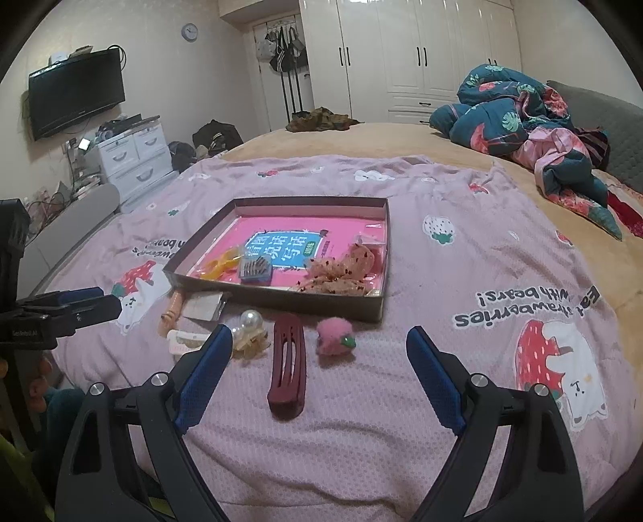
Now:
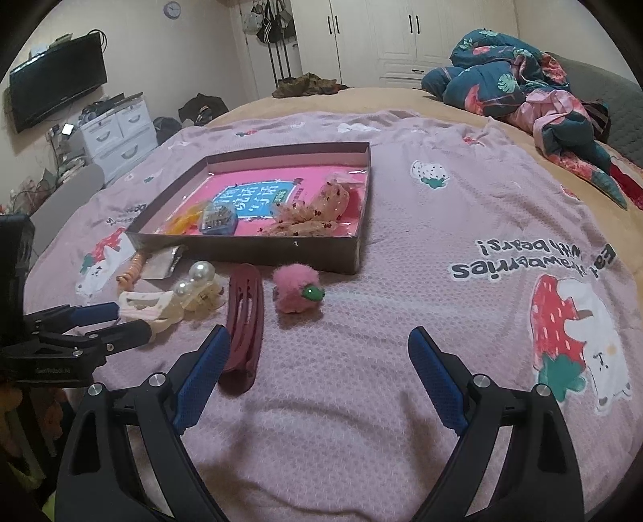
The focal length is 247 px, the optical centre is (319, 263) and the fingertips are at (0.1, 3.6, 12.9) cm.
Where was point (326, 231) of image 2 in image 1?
[359, 291]
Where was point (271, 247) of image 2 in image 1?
[309, 299]
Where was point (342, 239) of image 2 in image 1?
[371, 298]
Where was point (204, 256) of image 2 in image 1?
[245, 302]
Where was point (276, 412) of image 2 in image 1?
[322, 431]
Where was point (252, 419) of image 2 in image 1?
[304, 437]
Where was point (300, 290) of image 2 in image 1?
[340, 339]
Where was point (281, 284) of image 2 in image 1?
[325, 335]
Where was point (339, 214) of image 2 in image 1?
[366, 273]
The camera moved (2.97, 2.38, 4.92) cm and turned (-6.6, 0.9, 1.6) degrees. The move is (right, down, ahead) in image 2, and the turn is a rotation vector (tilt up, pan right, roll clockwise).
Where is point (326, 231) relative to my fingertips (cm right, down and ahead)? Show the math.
Same point in image 1: (359, 291)
Lens distortion: small
With the camera's turn undone = (359, 291) rotated by (6.6, -0.9, -1.6) degrees = (355, 261)
Disparity in y = 261 − 231 = 30 px
Pixels from centre = 261 − 263 = -2 px
Depth = (focal length × move down − pixels from centre × move ahead) ÷ disparity = (247 × 2.38 − (-2) × 4.92) ÷ 30 = (587.86 − (-9.84)) ÷ 30 = 597.7 ÷ 30 = 19.9 cm
Right of the camera = (x − centre x) × depth ÷ focal length = (326 − 319) × 19.9 ÷ 247 = 0.6 cm
Down from the camera = (y − centre y) × depth ÷ focal length = (231 − 263) × 19.9 ÷ 247 = -2.6 cm
From the fingertips = (right, down, depth) − fingertips = (0.6, -2.6, 19.9) − (0.1, 3.6, 12.9) = (0.5, -6.2, 7.0) cm
Is that point where the fingertips would close? no
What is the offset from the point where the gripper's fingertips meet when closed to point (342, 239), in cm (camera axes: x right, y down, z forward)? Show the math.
Same point in image 1: (371, 298)
Lens distortion: small
With the camera's turn undone = (371, 298) rotated by (6.6, -0.9, -1.6) degrees = (367, 268)
Disparity in y = 268 − 239 = 29 px
Pixels from centre = 268 − 263 = 5 px
Depth = (focal length × move down − pixels from centre × move ahead) ÷ disparity = (247 × 2.38 − 5 × 4.92) ÷ 29 = (587.86 − 24.6) ÷ 29 = 563.26 ÷ 29 = 19.4 cm
Right of the camera = (x − centre x) × depth ÷ focal length = (342 − 319) × 19.4 ÷ 247 = 1.8 cm
Down from the camera = (y − centre y) × depth ÷ focal length = (239 − 263) × 19.4 ÷ 247 = -1.9 cm
From the fingertips = (right, down, depth) − fingertips = (1.8, -1.9, 19.4) − (0.1, 3.6, 12.9) = (1.7, -5.5, 6.5) cm
Is that point where the fingertips would close? no
